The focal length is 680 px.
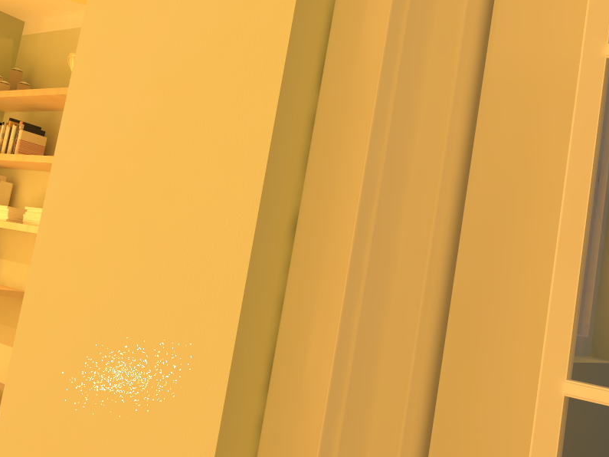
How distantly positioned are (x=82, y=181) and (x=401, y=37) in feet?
1.31

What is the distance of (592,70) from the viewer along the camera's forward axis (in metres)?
0.67

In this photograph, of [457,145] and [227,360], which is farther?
[457,145]

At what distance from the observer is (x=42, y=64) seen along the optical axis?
456cm

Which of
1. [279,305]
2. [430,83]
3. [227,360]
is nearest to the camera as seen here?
[227,360]

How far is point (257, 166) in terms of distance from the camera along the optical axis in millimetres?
642

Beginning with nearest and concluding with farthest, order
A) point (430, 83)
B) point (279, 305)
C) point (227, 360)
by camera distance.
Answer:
point (227, 360), point (279, 305), point (430, 83)

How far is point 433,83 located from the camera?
2.34ft

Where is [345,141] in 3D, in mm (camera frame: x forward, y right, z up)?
(660, 40, 85)

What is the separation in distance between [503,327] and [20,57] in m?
4.80

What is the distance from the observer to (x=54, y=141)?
4331 mm

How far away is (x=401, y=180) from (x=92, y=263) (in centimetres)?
35

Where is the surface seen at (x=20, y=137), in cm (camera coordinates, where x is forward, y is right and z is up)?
(411, -173, 55)

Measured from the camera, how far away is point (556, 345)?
2.12 ft

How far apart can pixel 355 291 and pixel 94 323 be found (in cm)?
29

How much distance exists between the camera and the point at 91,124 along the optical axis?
2.63 ft

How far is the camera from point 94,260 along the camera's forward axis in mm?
757

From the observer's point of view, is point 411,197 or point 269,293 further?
point 411,197

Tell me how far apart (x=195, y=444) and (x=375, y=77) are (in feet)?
1.26

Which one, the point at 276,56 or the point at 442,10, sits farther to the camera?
the point at 442,10

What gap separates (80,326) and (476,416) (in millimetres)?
430

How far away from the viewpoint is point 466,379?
685 mm

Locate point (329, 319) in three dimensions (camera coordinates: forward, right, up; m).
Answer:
(0.64, 0.02, -0.08)
